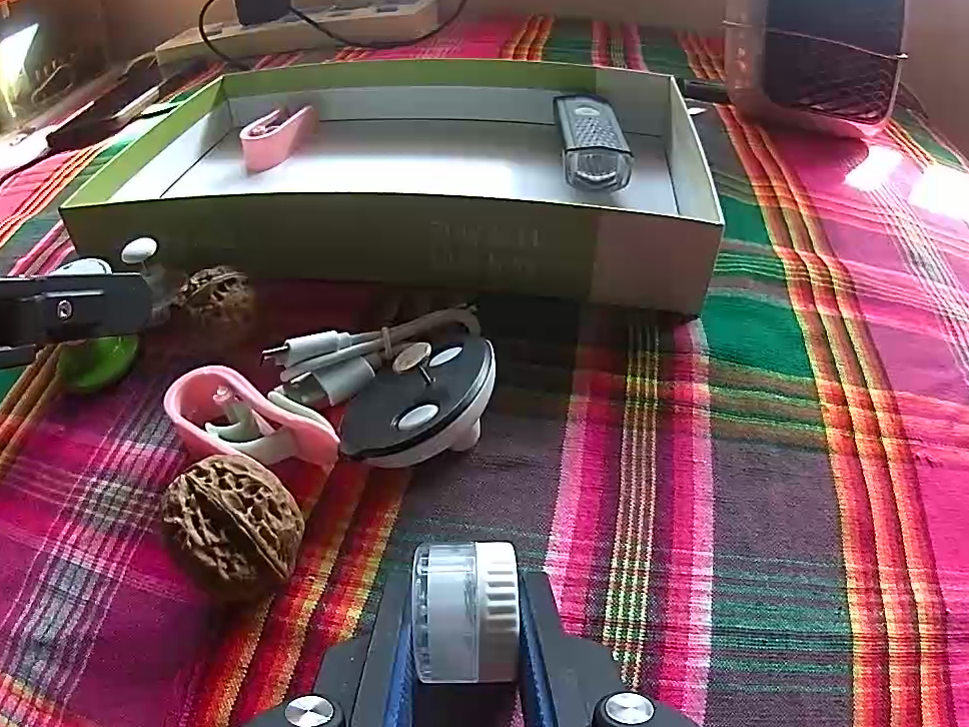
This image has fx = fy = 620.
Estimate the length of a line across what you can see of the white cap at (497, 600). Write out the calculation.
Real size ~ 2.6 cm
Edges: (496, 542), (499, 681)
Size in pixels = sqrt((499 - 496)**2 + (681 - 542)**2) = 139 px
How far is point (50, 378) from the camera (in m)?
0.187
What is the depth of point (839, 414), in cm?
15.9
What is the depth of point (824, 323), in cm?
18.5
